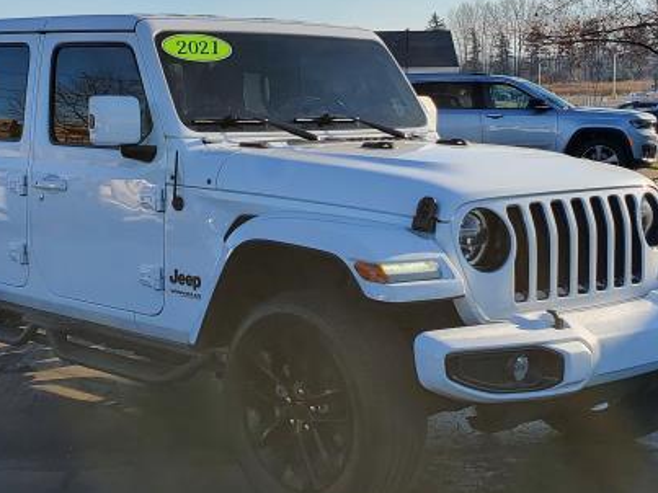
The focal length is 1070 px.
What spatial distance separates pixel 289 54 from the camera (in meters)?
5.11

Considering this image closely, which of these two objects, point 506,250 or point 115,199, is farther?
point 115,199

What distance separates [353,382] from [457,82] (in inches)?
601

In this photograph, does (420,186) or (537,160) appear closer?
(420,186)

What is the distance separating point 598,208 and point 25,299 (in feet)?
9.07

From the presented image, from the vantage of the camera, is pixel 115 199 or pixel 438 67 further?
pixel 438 67

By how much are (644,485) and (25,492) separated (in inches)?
101

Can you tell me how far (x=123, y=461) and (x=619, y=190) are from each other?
2.42 m

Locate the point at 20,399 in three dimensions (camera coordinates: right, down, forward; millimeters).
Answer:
(-1684, 833, 5768)

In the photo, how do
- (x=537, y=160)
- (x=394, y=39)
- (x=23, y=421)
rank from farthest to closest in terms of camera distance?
(x=394, y=39), (x=23, y=421), (x=537, y=160)

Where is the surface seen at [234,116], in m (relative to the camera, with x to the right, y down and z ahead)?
(-0.41, -0.57, 4.70)

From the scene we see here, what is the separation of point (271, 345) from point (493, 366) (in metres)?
0.89

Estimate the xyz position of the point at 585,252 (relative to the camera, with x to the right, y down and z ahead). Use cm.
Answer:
(96, 2, 411)

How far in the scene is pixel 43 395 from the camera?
19.2ft

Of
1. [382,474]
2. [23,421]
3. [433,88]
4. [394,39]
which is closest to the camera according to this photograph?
[382,474]

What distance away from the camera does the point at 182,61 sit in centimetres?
471

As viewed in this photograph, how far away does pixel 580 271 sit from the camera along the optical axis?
409 centimetres

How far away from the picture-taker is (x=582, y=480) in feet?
15.0

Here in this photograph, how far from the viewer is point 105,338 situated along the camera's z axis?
4.89 meters

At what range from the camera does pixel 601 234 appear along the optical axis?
4.18m

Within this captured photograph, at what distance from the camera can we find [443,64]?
26.7m

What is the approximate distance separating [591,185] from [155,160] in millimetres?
1757

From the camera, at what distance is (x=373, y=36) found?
224 inches
